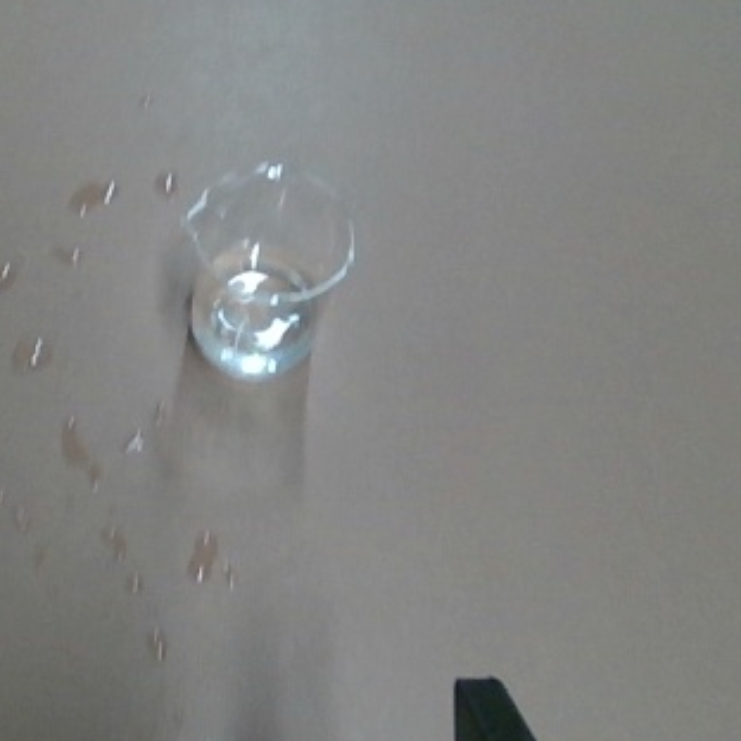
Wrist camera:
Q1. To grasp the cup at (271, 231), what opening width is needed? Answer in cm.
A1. 5.7 centimeters

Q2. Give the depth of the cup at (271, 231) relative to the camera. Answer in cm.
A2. 35.2 centimeters

